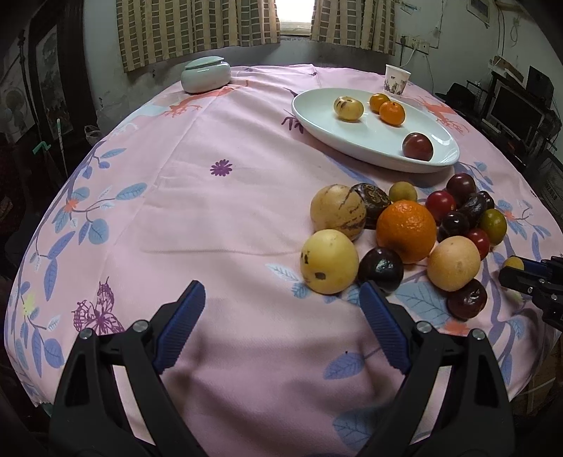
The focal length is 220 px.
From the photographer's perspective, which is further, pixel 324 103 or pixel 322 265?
pixel 324 103

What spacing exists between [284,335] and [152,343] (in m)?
0.075

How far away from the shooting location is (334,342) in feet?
0.361

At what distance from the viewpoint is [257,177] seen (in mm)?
212

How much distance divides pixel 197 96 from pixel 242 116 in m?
0.230

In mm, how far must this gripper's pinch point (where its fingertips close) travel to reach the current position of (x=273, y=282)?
9

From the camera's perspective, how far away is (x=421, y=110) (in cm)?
38.3

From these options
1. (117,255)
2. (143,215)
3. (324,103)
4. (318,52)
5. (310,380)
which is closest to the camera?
(310,380)

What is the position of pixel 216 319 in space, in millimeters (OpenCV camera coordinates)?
(-40, 59, 120)

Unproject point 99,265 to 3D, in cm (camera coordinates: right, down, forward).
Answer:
(-15.7, 3.7, 13.5)

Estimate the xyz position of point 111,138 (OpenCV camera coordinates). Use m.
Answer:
(-0.321, -0.160, 0.290)

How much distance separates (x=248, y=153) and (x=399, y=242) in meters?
0.190

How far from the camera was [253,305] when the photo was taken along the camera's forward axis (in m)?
0.127

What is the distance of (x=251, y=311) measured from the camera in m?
0.124

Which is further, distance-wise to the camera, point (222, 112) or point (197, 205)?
point (222, 112)

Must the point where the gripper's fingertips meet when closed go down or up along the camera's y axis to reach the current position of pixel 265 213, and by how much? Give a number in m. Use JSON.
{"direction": "up", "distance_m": 0.042}

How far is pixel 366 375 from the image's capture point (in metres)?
0.090

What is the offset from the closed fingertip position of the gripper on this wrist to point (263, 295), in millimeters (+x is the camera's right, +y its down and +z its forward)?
(-11, 11, 1)

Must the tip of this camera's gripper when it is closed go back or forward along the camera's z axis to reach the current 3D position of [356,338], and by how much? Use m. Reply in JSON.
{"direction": "back", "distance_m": 0.020}

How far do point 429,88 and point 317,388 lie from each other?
64.14 inches

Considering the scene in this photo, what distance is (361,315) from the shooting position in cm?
11.8

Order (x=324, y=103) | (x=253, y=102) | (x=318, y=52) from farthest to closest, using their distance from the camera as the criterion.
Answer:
(x=318, y=52), (x=253, y=102), (x=324, y=103)

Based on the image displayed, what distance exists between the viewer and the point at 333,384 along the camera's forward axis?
0.088 metres

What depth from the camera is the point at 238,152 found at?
244 millimetres

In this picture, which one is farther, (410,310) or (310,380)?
(410,310)

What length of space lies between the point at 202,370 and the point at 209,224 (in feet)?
0.371

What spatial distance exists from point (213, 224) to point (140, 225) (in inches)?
2.95
